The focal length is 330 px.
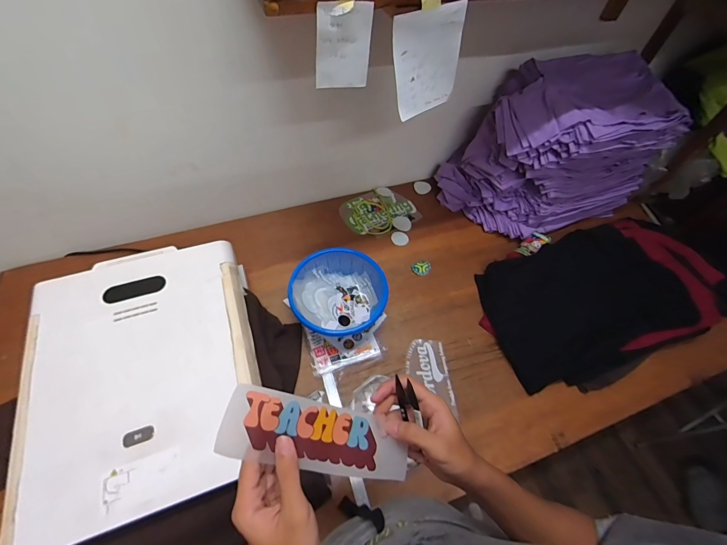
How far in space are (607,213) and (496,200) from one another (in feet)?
1.539

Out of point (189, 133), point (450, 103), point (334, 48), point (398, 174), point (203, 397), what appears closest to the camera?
point (334, 48)

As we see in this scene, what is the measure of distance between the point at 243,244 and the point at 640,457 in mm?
1882

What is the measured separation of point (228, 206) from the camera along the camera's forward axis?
1.107 m

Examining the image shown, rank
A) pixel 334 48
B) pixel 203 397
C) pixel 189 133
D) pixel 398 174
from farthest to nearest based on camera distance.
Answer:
pixel 398 174 > pixel 189 133 > pixel 203 397 > pixel 334 48

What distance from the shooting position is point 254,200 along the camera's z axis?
1129mm

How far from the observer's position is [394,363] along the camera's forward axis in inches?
32.37

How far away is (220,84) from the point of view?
0.915m

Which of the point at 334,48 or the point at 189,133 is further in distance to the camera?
the point at 189,133

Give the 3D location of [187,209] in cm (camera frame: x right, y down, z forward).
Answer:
(-56.4, -20.2, 105.5)

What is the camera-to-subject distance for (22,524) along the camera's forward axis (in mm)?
497

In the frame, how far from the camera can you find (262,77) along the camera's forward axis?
0.927 metres

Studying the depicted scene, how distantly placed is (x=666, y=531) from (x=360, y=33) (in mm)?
669

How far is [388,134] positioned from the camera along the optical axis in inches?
42.63

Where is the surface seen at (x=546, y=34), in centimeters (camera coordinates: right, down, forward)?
(61.9, -80.6, 111.5)

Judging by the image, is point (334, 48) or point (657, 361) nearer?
point (334, 48)

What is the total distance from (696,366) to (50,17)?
1834 millimetres

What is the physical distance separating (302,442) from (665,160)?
4.534ft

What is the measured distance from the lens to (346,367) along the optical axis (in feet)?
2.684

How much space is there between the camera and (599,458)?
56.83 inches

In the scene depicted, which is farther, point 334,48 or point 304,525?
point 334,48

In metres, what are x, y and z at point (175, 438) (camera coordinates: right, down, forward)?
(-0.325, 0.286, 0.568)

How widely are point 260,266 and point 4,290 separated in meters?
0.664
